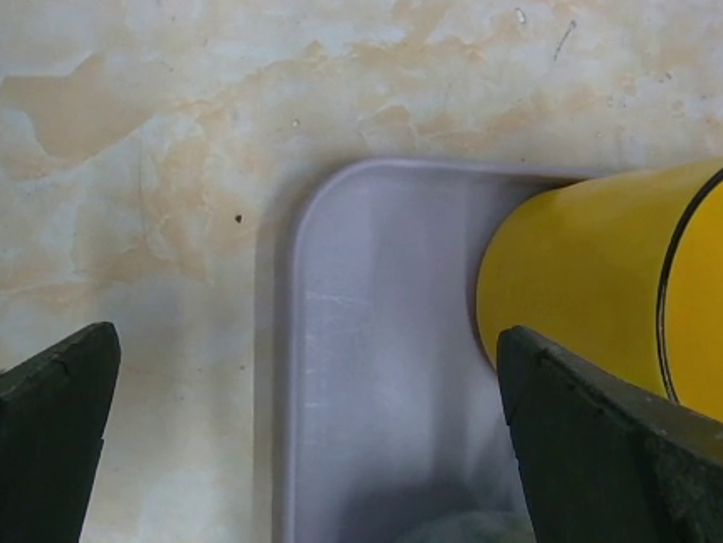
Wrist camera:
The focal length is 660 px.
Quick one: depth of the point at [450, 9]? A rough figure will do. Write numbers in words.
Twenty-four centimetres.
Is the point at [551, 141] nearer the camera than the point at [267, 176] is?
No.
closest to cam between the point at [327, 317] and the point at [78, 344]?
The point at [78, 344].
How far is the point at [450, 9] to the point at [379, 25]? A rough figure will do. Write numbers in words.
Three centimetres.
